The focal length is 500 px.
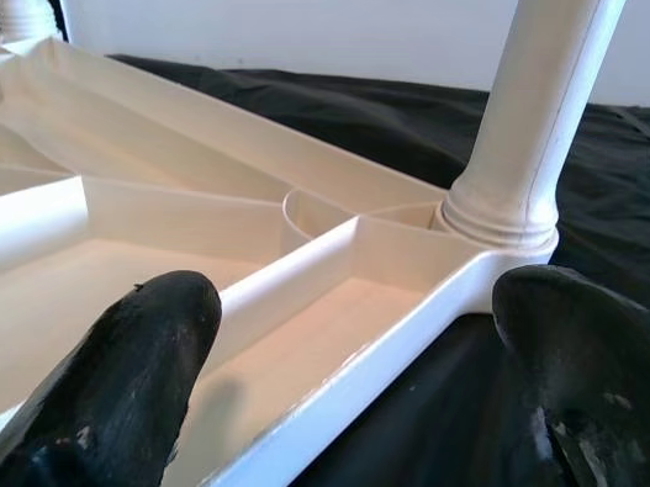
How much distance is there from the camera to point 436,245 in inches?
8.03

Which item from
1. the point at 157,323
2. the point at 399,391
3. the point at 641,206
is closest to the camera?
the point at 157,323

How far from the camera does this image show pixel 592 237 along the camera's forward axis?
28.8 cm

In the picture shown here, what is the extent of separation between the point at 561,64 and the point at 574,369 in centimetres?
14.4

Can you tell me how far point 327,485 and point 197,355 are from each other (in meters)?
0.07

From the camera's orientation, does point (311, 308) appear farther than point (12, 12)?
No

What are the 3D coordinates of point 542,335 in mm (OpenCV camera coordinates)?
(36, 16, 84)

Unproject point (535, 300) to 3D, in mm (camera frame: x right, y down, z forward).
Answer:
(37, 10, 87)

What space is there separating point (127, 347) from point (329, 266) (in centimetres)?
13.6

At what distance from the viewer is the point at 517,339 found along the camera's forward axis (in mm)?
91

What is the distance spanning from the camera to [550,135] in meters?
0.20

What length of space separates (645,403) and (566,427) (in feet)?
0.05

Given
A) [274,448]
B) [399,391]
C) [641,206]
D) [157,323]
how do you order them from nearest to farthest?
[157,323] < [274,448] < [399,391] < [641,206]

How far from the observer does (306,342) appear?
0.18 m

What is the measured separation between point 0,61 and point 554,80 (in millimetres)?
420

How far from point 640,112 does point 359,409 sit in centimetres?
47.5

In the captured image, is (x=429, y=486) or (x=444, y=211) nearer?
(x=429, y=486)

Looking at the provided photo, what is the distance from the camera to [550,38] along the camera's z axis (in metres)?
0.18

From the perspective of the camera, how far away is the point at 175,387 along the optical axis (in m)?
0.08

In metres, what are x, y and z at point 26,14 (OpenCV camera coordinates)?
(-0.266, -0.204, 0.441)

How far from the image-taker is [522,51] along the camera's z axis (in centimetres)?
18.9

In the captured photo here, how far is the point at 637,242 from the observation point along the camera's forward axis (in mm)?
292

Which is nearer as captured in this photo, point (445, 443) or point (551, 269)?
point (551, 269)
